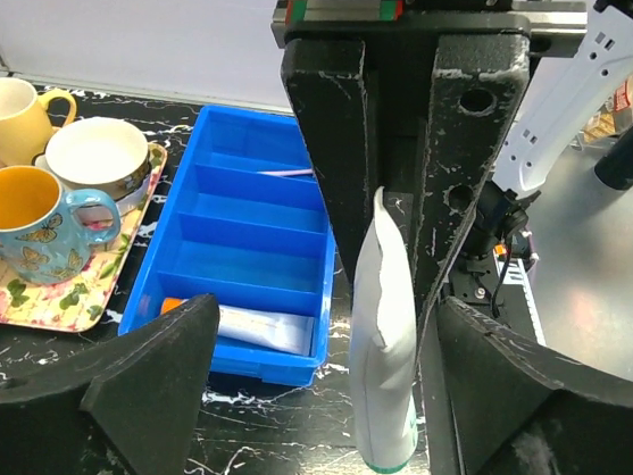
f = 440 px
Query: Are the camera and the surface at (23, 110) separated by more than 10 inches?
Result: Yes.
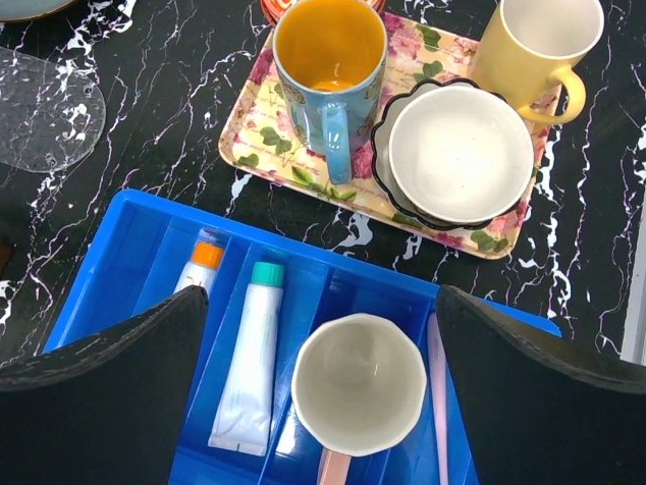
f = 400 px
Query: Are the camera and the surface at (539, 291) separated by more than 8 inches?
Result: Yes.
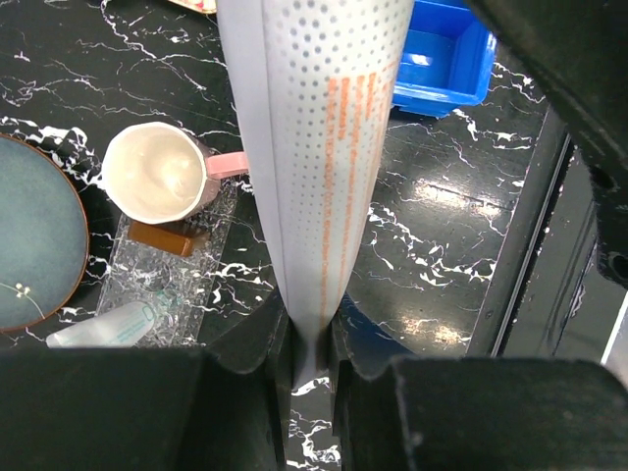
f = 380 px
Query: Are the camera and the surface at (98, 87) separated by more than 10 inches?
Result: Yes.
